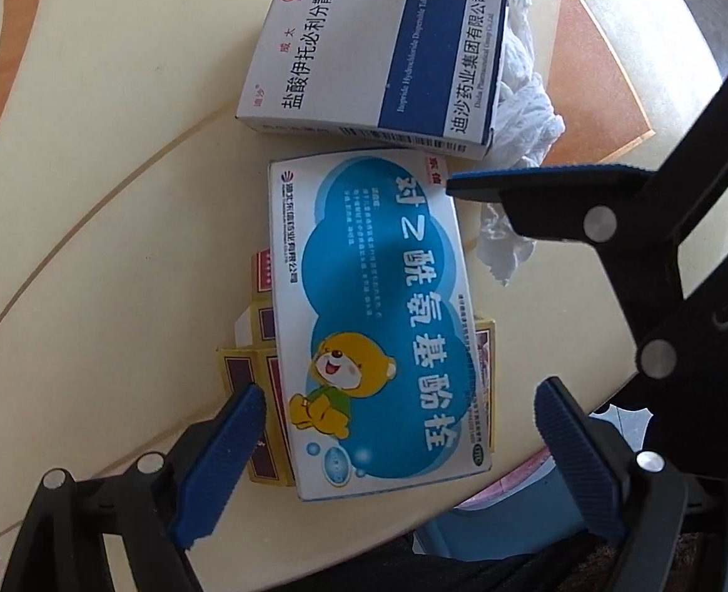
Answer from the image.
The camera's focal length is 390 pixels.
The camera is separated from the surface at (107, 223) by 143 mm.
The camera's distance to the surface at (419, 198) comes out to 116 mm.
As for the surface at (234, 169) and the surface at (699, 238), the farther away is the surface at (699, 238).
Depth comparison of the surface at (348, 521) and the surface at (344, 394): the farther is the surface at (348, 521).
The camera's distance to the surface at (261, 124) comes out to 127 mm.
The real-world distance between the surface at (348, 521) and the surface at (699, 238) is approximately 271 mm.
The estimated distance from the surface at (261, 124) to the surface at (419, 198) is 65 mm.
